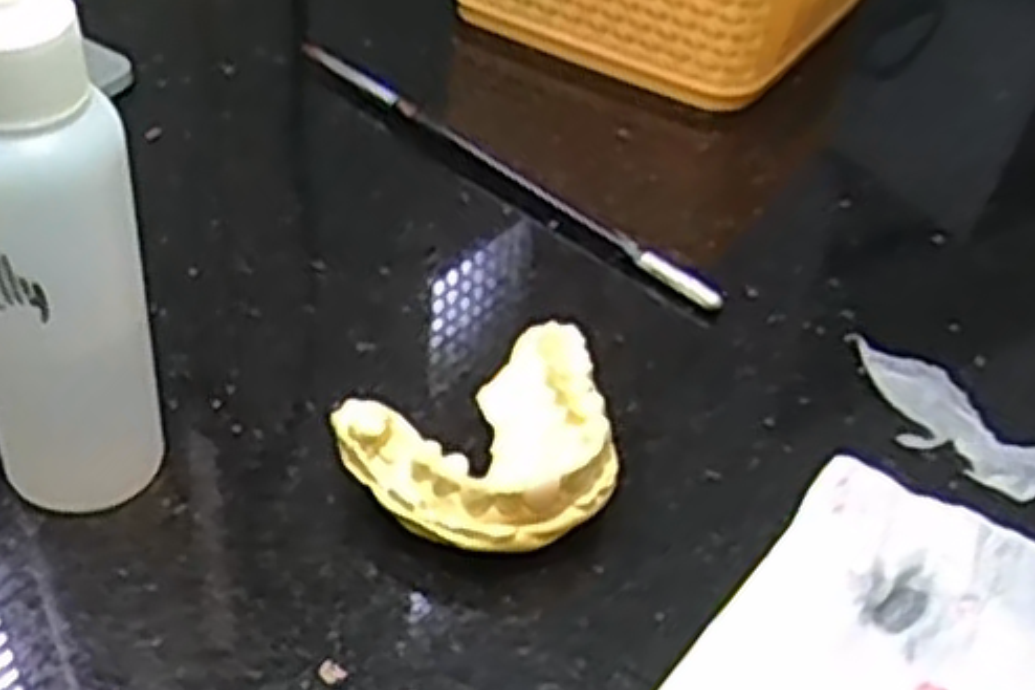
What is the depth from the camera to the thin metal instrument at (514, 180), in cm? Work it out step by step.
Edge pixels: (303, 47), (722, 310)
True size parallel to the image plane ≈ 16.3 cm
Size in pixels = √((722 - 303)² + (310 - 47)²) = 495 px
Focal length ≈ 1300 px
Distance = focal length · true size / size in pixels = 1300 · 16.3 / 495 = 42.8 cm
